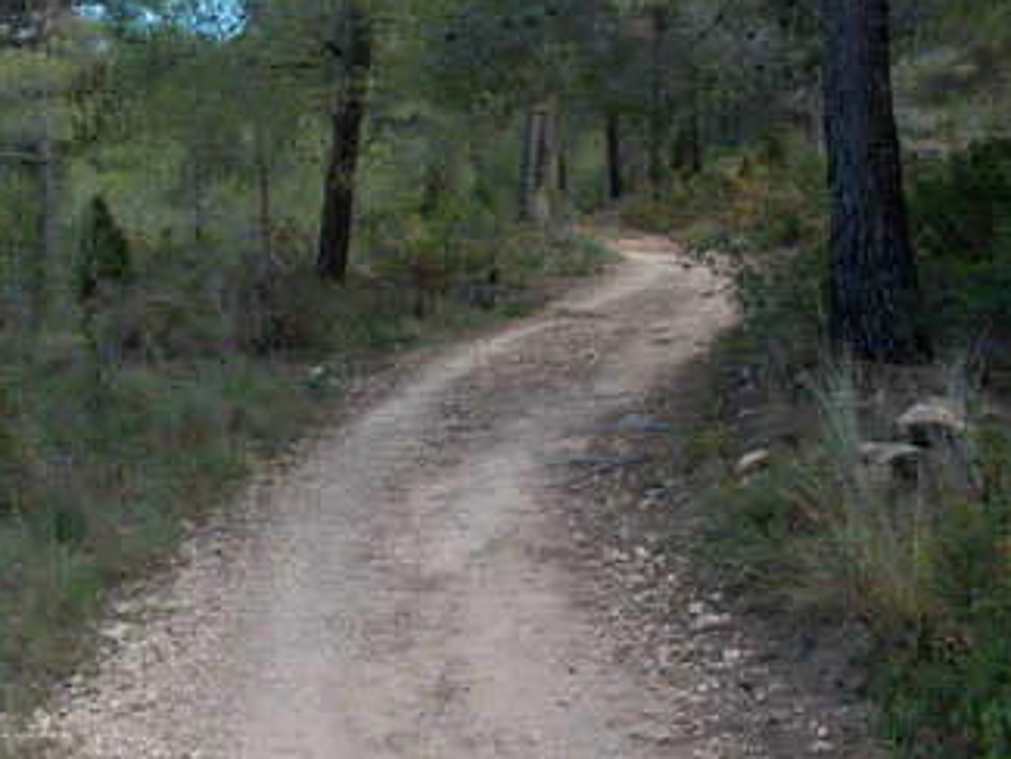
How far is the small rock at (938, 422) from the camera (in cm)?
557.8
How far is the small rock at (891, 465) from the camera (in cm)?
535.9
